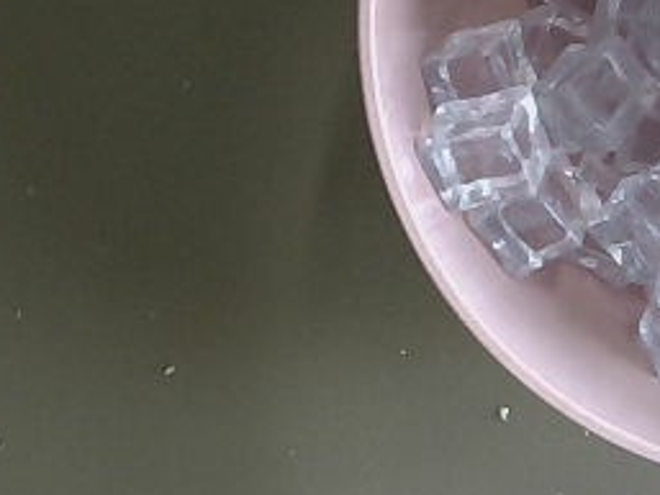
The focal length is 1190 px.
Need to know the nearer one: the spot at column 471, row 383 or the spot at column 584, row 55. Reply in plain English. Answer: the spot at column 584, row 55
Which is nearest the camera out of the spot at column 525, row 185 and the spot at column 260, row 65? Reply in plain English. Answer: The spot at column 525, row 185 is closer.
What depth does the camera see the spot at column 252, row 244 at? No need to be exact. Reply in plain English. Answer: Roughly 14 inches.
Distance from the spot at column 584, row 55 to the spot at column 252, row 244? No need to be exact. Reply in plain English. Answer: Estimated: 5 inches.
